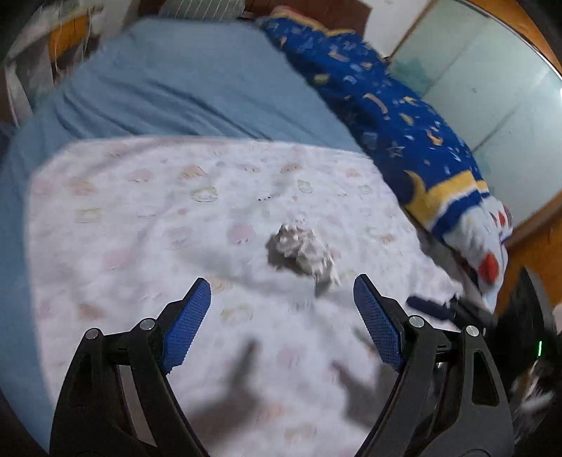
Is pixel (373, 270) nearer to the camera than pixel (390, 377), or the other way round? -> pixel (390, 377)
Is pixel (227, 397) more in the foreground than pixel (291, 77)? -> yes
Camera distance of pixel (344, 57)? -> 64.8 cm
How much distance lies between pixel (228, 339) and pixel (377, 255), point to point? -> 24.4 cm
